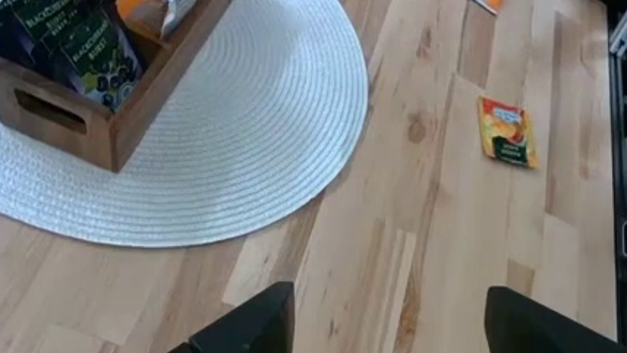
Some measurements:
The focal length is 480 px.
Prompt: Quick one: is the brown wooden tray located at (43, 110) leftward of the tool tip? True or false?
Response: true

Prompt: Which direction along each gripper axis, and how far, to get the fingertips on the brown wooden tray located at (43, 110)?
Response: 20.2 centimeters left, then 2.4 centimeters up, then 19.6 centimeters forward

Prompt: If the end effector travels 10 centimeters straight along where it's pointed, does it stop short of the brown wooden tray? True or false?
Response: true

